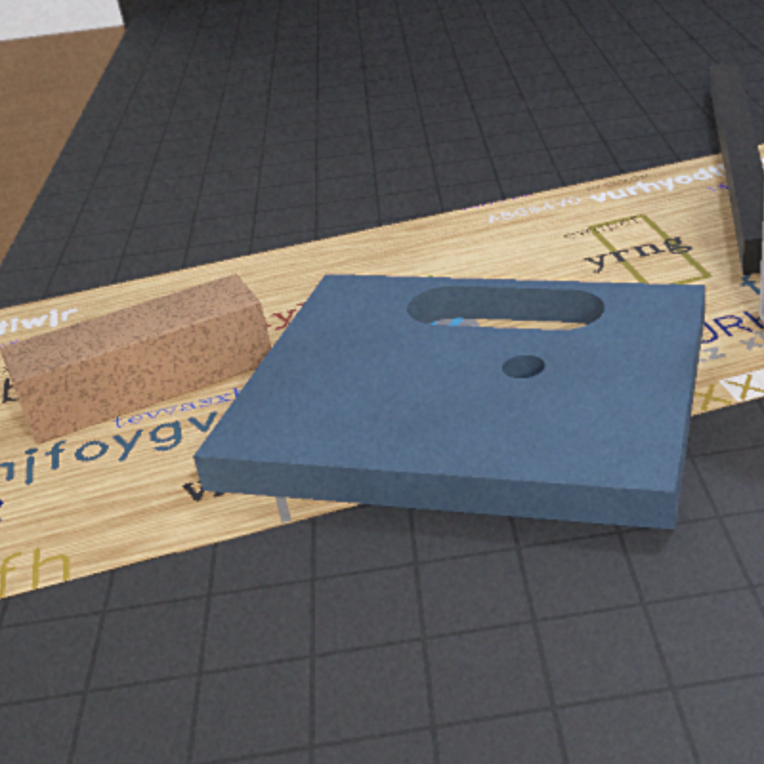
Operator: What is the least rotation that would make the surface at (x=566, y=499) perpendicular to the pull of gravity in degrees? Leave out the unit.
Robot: 90
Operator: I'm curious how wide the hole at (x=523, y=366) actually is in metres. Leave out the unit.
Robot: 0.017
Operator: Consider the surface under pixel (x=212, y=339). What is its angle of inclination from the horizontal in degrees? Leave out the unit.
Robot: 90
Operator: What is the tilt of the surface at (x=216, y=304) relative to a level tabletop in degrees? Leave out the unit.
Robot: 2
